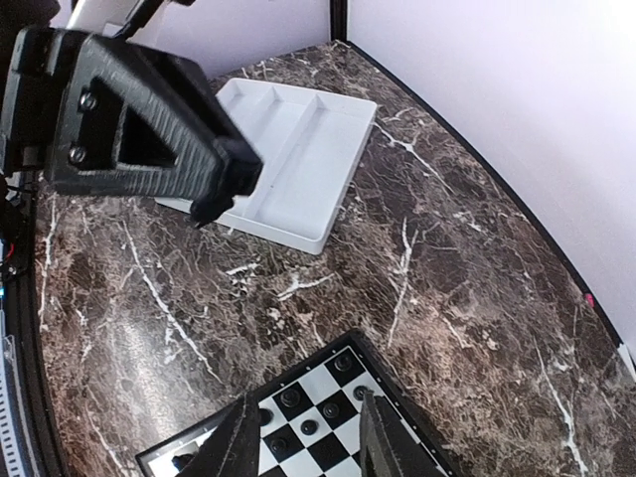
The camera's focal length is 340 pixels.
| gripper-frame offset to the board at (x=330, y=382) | right by 2.1cm, down by 18.2cm, forward by 16.7cm |
